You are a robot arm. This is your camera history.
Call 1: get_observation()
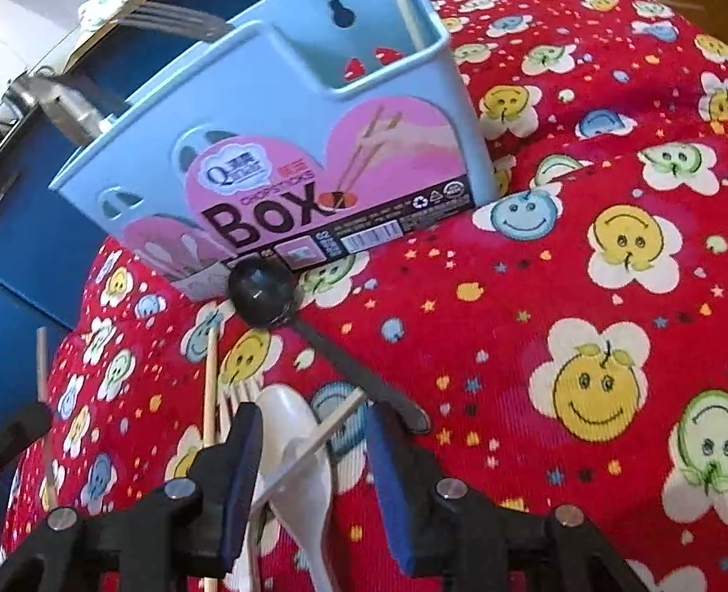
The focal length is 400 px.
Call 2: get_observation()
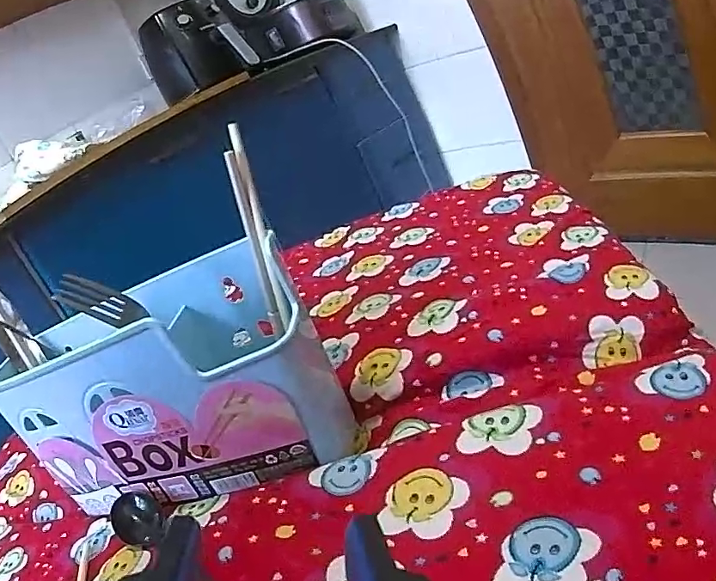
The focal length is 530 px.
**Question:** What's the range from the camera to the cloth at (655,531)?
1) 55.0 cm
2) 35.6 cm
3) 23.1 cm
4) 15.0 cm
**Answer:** 4

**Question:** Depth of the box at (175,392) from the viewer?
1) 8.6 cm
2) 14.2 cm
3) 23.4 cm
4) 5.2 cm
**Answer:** 3

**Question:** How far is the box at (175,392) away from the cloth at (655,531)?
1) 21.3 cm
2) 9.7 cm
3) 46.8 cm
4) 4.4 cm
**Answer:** 1

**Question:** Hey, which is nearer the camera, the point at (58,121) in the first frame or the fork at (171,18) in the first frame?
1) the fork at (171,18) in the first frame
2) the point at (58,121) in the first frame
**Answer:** 1

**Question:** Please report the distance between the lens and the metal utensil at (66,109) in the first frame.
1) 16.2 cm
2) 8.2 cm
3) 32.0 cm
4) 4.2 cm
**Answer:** 1

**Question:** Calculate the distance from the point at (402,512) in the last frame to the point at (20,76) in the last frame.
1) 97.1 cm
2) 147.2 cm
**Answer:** 2

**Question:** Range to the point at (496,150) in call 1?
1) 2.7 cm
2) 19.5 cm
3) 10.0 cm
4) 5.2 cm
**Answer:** 2

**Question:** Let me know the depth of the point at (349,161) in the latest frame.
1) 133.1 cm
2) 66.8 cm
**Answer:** 1

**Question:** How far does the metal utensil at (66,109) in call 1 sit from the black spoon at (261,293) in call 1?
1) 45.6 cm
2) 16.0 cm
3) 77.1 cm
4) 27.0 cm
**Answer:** 2

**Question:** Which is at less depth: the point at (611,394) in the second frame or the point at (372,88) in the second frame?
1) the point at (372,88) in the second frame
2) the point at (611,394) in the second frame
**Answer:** 2

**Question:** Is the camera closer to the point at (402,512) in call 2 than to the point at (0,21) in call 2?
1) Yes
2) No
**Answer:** 1

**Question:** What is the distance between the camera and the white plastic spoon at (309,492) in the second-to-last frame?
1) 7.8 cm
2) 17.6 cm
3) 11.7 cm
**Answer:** 3

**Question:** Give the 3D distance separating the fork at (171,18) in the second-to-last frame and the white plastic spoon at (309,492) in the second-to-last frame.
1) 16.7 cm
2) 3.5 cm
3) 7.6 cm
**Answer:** 1

